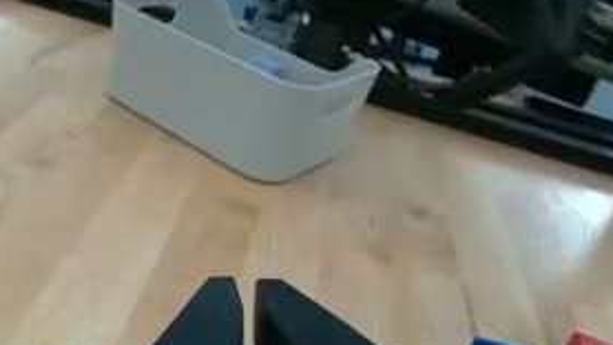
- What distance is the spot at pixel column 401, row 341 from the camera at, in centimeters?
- Approximately 41.8 centimeters.
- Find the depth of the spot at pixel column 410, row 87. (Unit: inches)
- Looks like 31.2 inches.
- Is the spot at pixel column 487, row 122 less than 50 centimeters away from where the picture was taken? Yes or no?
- No
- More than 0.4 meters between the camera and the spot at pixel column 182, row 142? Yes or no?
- Yes
